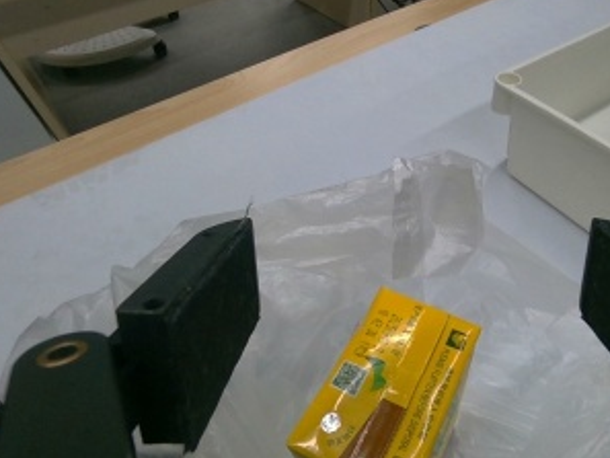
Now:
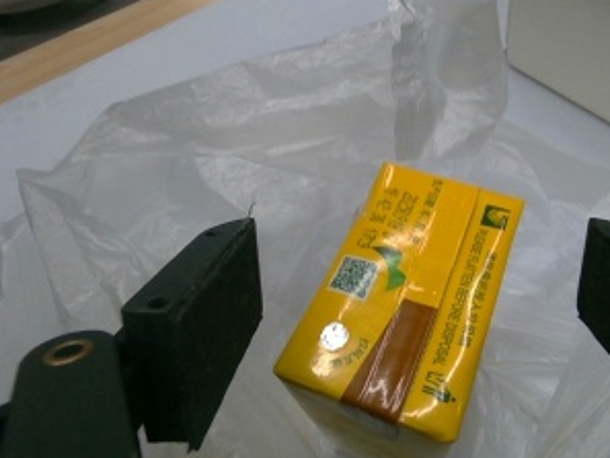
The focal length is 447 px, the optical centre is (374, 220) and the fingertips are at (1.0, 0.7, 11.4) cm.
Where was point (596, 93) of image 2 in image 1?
[579, 210]
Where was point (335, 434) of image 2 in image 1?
out of view
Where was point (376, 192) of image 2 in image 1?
[372, 311]
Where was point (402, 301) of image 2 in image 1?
[381, 400]
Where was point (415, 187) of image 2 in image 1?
[401, 310]
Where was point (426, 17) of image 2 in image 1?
[421, 173]
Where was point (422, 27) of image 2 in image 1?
[418, 181]
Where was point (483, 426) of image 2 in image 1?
out of view
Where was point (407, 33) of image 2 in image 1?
[406, 186]
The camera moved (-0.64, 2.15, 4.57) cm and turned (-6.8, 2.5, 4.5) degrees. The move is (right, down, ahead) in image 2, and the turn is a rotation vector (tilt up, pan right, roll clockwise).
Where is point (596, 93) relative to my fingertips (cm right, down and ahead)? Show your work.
In image 1: (579, 210)
Lens distortion: small
Corrected for the turn = (579, 210) rotated by (6.8, -2.5, -4.5) degrees = (555, 142)
Shift in y = 142 - 93 = 49 px
Pixels from centre = 142 - 220 = -78 px
Depth = (focal length × move down - pixels from centre × move ahead) / shift = (447 × 2.15 - (-78) × 4.57) / 49 = (961.05 - (-356.46)) / 49 = 1317.51 / 49 = 26.9 cm
Right of the camera ≈ 13.5 cm
Down from the camera ≈ -7.7 cm
From the fingertips = (right, down, depth) - fingertips = (13.5, -7.7, 26.9) - (1.0, 0.7, 11.4) = (12.5, -8.4, 15.5) cm
If I closed now, would that point be between the fingertips? no
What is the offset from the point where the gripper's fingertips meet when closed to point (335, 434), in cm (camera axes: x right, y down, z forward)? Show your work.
In image 1: out of view, so can't triangulate
Estimated depth ≈ 13.0 cm
Right of the camera = (x - centre x) × depth / focal length = (335 - 374) × 13.0 / 447 = -1.1 cm
Down from the camera = (y - centre y) × depth / focal length = (434 - 220) × 13.0 / 447 = 6.2 cm
From the fingertips = (right, down, depth) - fingertips = (-1.1, 6.2, 13.0) - (1.0, 0.7, 11.4) = (-2.1, 5.5, 1.6) cm
If I closed now, would that point be between the fingertips? no
